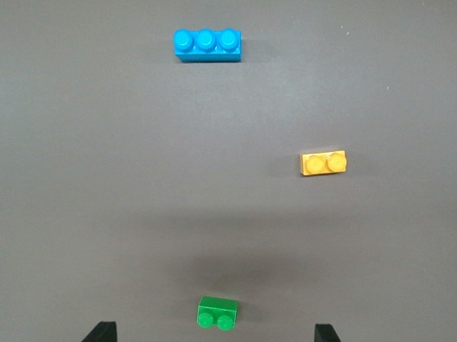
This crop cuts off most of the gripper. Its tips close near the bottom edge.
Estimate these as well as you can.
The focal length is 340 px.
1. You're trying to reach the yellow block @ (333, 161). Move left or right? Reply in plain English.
I'm going with right.
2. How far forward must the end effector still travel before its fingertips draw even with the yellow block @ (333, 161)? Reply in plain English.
It's 32.5 centimeters.
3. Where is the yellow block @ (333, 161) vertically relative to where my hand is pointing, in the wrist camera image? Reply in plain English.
Moving 9.5 centimeters up aligns it.
